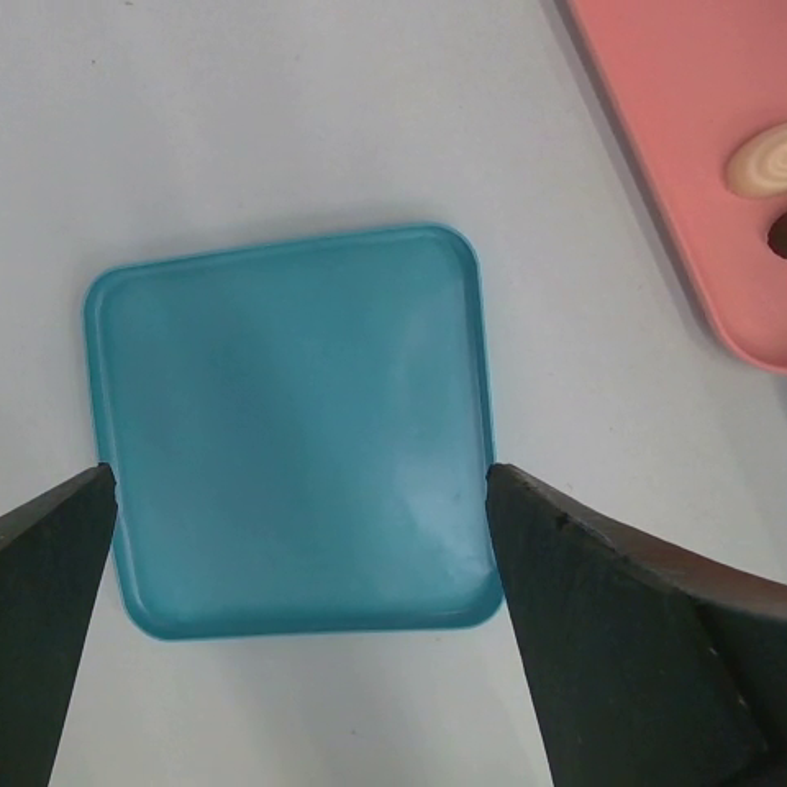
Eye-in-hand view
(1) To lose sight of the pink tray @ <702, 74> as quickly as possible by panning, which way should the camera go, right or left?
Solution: left
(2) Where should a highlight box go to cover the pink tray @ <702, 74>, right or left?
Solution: right
